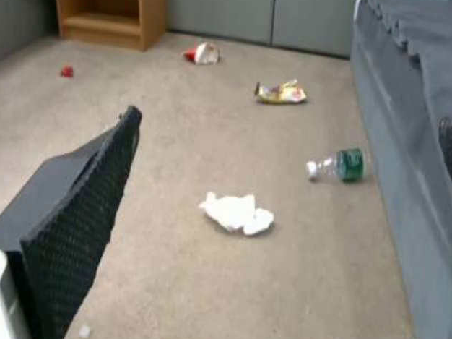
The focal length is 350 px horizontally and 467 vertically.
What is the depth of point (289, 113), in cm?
118.0
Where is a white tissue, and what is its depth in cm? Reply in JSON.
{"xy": [237, 213], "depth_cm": 74.7}
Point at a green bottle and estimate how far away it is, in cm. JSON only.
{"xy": [339, 164], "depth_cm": 89.1}
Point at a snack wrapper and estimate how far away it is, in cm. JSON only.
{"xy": [280, 92], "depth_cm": 126.6}
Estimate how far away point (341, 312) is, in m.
0.589
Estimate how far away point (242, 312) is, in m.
0.571
